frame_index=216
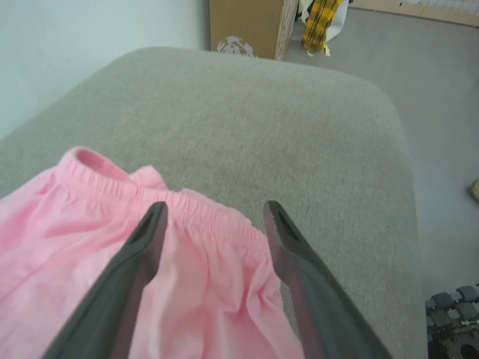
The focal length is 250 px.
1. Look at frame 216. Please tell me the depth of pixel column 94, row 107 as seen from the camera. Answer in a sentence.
The estimated depth of pixel column 94, row 107 from the camera is 0.30m.
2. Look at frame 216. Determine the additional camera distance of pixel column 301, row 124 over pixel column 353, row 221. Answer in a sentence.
Along the optical axis, pixel column 301, row 124 is offset behind pixel column 353, row 221 by 0.07m.
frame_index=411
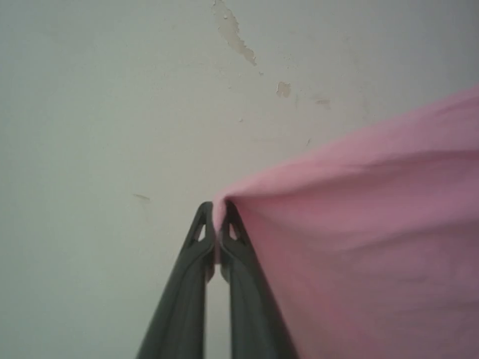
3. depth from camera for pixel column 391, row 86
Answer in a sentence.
From the viewpoint of this photo, pixel column 391, row 86 is 0.27m away.
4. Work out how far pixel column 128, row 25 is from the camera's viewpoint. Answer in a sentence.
The camera sees pixel column 128, row 25 at a depth of 0.24m.
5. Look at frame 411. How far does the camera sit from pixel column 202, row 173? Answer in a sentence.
The distance between the lens and pixel column 202, row 173 is 0.24m.
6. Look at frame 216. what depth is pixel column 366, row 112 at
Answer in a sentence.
Pixel column 366, row 112 sits 0.32m from the camera.
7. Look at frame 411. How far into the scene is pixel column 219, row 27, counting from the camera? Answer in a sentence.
Relative to the camera, pixel column 219, row 27 sits at a depth of 0.25m.
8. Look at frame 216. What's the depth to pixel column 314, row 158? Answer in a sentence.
The distance from the camera to pixel column 314, row 158 is 0.26m.
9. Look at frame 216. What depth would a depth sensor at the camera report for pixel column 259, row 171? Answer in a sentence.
Pixel column 259, row 171 appears at a camera distance of 0.24m.
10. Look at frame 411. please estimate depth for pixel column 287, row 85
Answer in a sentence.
Seen from the camera, pixel column 287, row 85 lies at a depth of 0.25m.
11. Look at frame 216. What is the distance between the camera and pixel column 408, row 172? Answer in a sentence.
The camera is separated from pixel column 408, row 172 by 0.28m.
